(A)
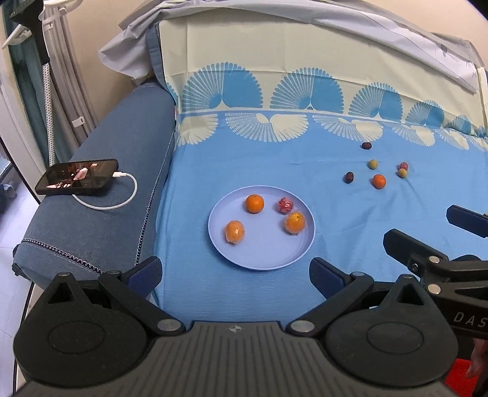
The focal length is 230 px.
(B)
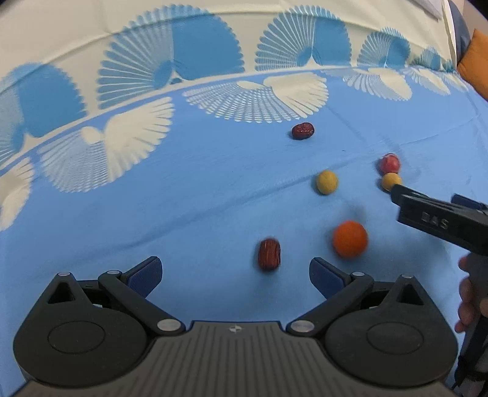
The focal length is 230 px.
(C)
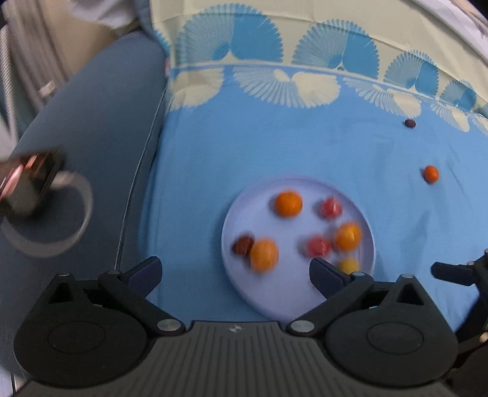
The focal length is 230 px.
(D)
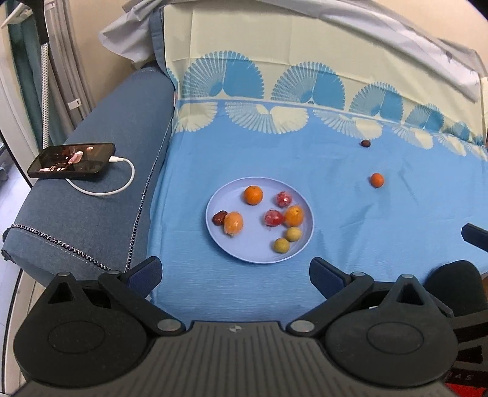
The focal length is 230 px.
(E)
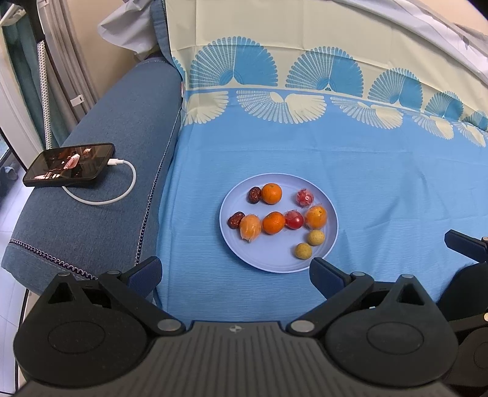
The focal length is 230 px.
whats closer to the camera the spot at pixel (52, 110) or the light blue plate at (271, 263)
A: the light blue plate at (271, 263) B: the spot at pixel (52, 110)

A

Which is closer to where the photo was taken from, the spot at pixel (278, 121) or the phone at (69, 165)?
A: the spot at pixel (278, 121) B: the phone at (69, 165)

B

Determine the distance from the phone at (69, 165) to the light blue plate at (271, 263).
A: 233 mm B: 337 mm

B

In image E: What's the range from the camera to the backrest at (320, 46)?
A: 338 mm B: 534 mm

B

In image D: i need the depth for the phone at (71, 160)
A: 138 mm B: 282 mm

B

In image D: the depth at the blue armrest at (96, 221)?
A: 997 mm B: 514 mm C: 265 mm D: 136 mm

C

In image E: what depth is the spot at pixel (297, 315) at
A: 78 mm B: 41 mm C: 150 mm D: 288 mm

D

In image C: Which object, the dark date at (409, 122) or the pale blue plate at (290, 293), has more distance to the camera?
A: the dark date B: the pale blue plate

A

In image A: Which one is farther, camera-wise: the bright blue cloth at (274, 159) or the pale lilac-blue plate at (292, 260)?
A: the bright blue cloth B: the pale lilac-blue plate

A

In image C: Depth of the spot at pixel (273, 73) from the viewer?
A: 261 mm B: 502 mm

B

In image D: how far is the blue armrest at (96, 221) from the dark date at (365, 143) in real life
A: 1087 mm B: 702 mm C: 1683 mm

B

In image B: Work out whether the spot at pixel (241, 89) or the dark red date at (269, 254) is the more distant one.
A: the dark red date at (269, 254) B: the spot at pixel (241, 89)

B

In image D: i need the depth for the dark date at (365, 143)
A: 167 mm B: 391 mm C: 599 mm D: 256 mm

C

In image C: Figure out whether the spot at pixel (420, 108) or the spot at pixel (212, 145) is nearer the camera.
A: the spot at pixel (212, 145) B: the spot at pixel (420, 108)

A

